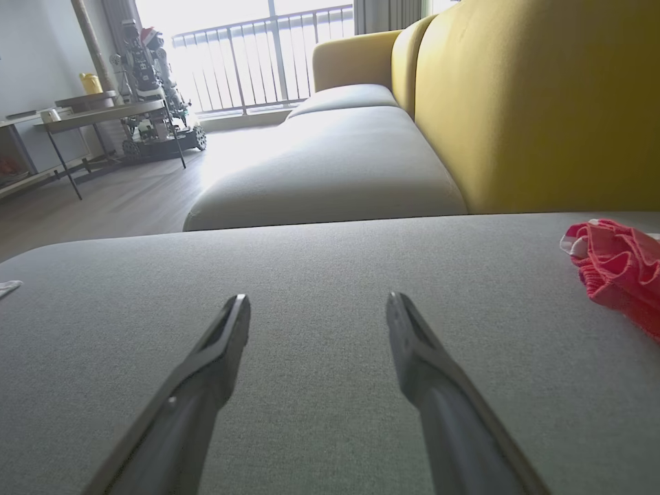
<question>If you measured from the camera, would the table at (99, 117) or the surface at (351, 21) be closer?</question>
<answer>table at (99, 117)</answer>
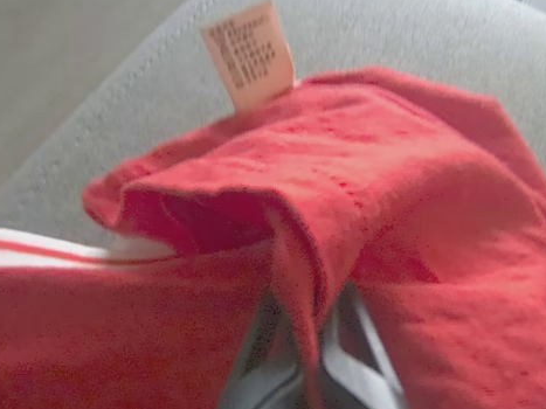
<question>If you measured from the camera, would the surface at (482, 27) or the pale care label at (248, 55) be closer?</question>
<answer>pale care label at (248, 55)</answer>
